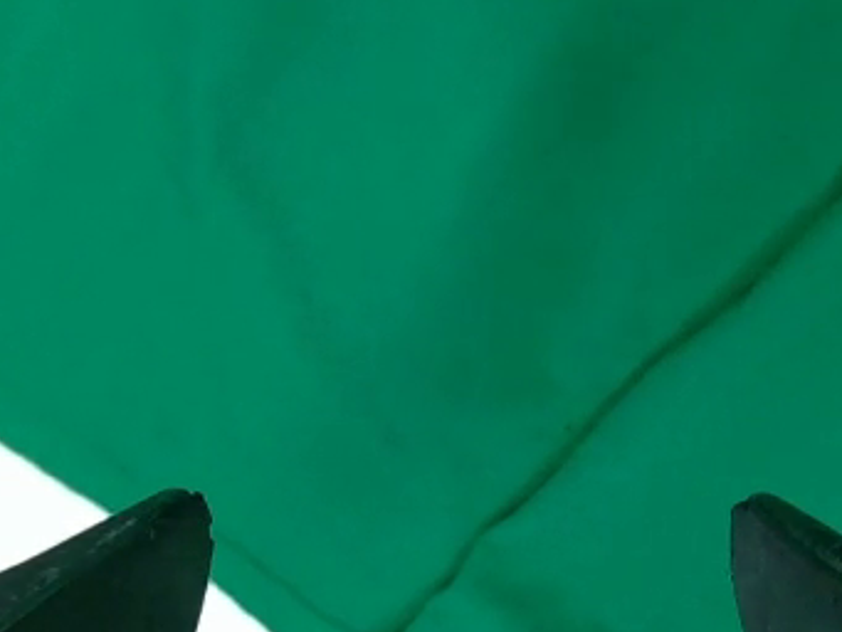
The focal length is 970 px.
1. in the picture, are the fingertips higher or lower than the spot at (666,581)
In the picture, the fingertips appear higher than the spot at (666,581).
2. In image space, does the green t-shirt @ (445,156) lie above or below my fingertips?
In the image, the green t-shirt @ (445,156) is above the fingertips.
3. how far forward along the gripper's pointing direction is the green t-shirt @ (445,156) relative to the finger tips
Close to 9.7 centimeters.
